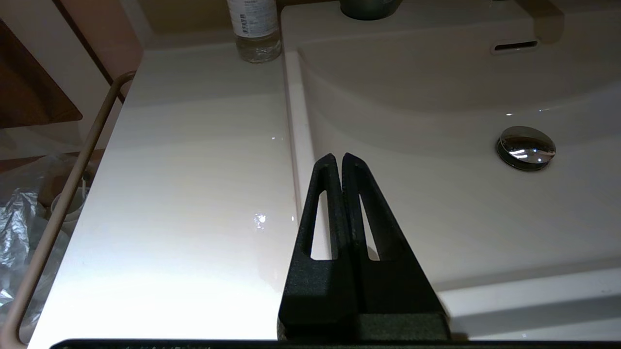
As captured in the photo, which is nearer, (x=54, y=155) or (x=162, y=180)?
(x=162, y=180)

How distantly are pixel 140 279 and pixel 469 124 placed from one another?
45.4cm

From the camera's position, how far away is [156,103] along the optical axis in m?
0.418

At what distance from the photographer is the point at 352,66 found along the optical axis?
1.379 feet

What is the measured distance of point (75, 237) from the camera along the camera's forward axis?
299mm

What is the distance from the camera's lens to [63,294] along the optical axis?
0.267m

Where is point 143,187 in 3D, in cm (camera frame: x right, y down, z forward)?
(-17.7, 0.8, 33.2)

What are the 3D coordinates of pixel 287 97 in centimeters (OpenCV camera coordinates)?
(-2.4, -8.8, 33.5)

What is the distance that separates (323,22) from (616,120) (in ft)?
1.352

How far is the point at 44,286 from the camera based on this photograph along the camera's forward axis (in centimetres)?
29.7

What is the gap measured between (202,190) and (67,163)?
449 millimetres

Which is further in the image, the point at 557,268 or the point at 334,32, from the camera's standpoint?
the point at 334,32

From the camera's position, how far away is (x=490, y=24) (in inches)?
15.86

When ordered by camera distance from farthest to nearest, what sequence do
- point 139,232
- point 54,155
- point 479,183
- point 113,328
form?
point 54,155 > point 479,183 > point 139,232 > point 113,328

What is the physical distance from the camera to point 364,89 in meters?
0.439

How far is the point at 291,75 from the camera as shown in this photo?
35.1cm

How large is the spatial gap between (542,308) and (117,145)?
0.433m

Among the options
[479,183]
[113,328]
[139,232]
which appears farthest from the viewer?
[479,183]

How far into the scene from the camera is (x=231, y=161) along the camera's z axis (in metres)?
0.350

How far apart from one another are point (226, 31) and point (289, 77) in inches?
8.55

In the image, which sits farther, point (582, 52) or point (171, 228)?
point (582, 52)

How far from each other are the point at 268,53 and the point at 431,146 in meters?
0.269

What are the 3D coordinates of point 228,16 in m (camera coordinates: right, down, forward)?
(-0.125, -0.248, 0.474)
